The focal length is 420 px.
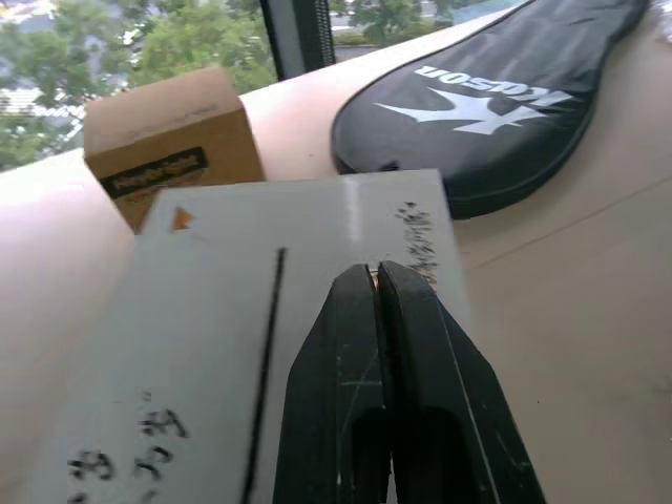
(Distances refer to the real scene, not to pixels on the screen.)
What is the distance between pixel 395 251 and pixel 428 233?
1.4 centimetres

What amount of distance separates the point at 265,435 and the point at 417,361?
5.3 cm

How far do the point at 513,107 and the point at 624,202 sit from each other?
0.11m

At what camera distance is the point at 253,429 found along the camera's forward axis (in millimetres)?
99

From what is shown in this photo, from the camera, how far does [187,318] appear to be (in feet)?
0.42

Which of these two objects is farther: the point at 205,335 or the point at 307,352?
the point at 205,335

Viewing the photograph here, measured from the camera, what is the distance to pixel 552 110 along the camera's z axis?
331 millimetres

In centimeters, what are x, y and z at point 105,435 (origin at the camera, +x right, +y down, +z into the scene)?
(-5.8, 4.6, 10.2)

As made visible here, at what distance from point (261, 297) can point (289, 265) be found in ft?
0.05

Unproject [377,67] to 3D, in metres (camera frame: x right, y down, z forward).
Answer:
(0.046, -0.213, 0.470)

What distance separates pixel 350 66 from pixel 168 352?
44.6cm

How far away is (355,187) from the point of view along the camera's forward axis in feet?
0.51

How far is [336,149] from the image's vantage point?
1.166ft

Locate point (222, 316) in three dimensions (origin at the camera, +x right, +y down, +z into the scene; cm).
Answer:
(-3.5, 1.9, 12.6)

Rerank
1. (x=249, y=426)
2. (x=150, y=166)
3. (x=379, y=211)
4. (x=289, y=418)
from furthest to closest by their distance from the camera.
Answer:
(x=150, y=166) > (x=379, y=211) > (x=249, y=426) > (x=289, y=418)

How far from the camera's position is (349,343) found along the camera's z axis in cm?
6.6

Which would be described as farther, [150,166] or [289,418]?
[150,166]

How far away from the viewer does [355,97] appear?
400mm

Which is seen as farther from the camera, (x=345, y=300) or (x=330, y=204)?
(x=330, y=204)

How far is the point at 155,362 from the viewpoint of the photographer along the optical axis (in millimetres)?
117

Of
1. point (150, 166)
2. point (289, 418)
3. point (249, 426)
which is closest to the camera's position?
point (289, 418)

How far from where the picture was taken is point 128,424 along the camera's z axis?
10.4cm

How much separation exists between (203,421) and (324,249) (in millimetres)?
63
